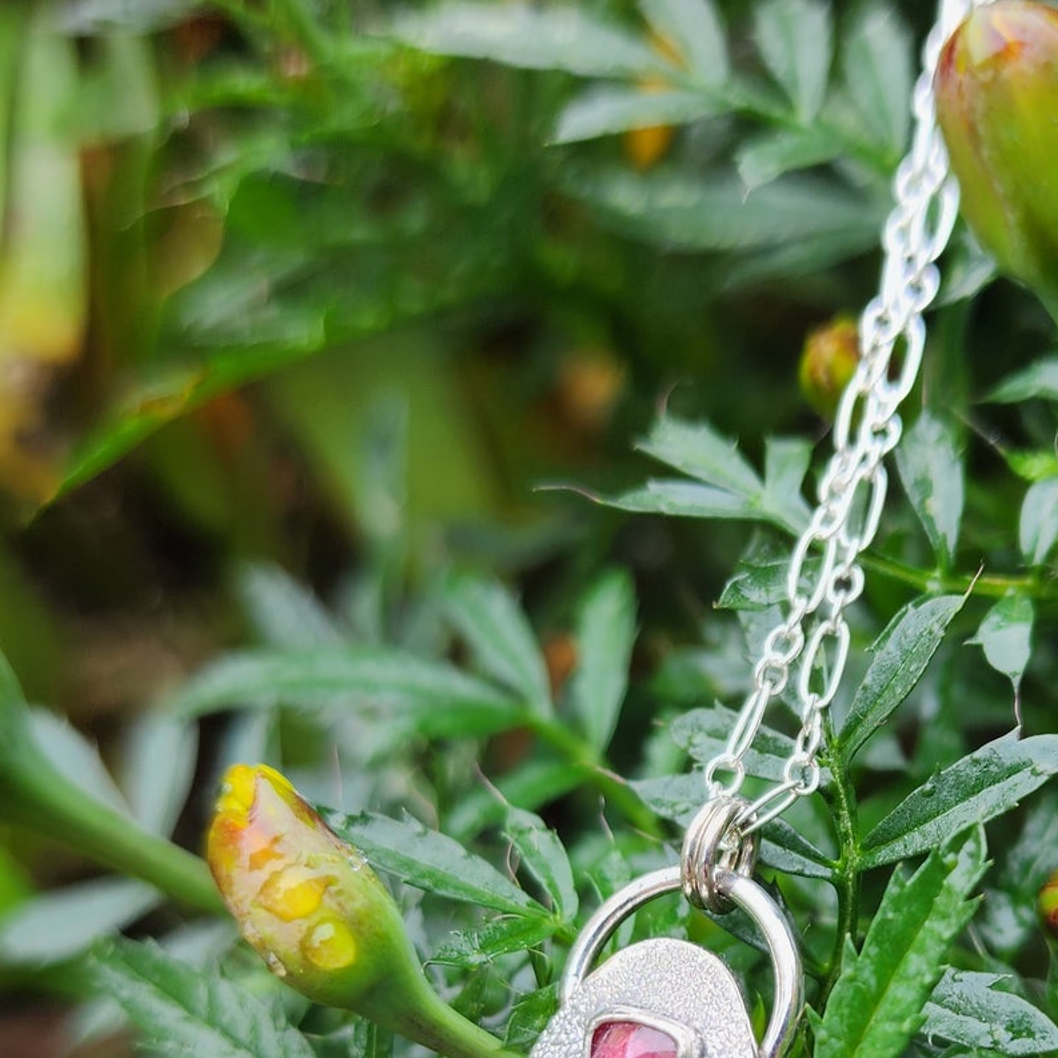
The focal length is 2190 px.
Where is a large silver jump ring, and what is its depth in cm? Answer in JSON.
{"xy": [726, 897], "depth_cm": 11.6}
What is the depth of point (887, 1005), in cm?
10.2
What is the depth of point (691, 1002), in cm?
10.8
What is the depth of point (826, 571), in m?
0.122
